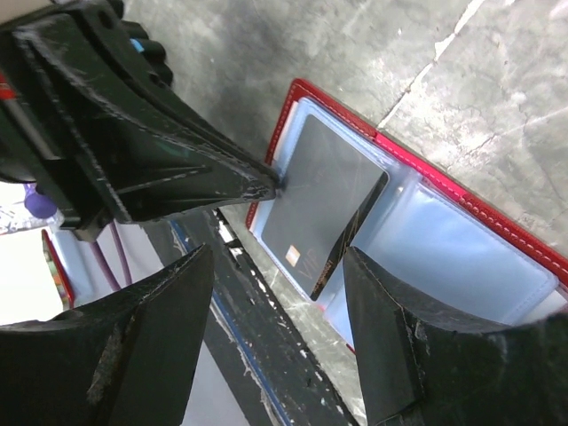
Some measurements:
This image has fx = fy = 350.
[request] So how far away from us is pixel column 145, row 13 in this picture? No need to be exact.
[reply] Somewhere near 11 inches.
[request] Estimate how far from the lens pixel column 538, row 316 is. No need to be exact.
[reply] The depth is 5 inches.
[request] How far is pixel column 369, row 268 from me, looking through this camera? No need to be exact.
[reply] The depth is 4 inches.
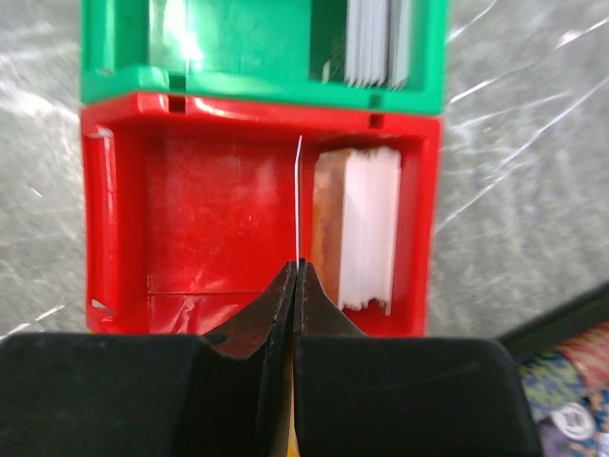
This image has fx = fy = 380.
[request] So how far away from us is pixel column 442, row 211 in this picture? No need to be exact.
[reply] Somewhere near 11 inches.
[request] Estimate how far from the lens pixel column 186, row 239 is. No need to be exact.
[reply] The depth is 9 inches.
[request] How far is pixel column 52, row 211 from me, looking through this camera? No need to be exact.
[reply] The depth is 9 inches.
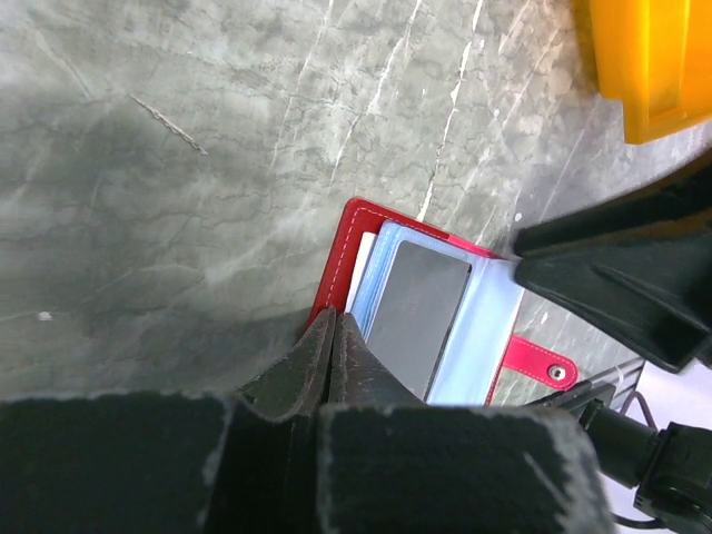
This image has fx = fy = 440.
[request] So how far away from us is pixel column 644, row 307 in this picture? No need to be exact.
[reply] Somewhere near 7 inches.
[request] Estimate how far from the lens pixel column 362, row 69 is. No need to be exact.
[reply] The depth is 5 inches.
[request] How far is pixel column 190, row 124 from me, looking through this camera? No need to be exact.
[reply] The depth is 4 inches.
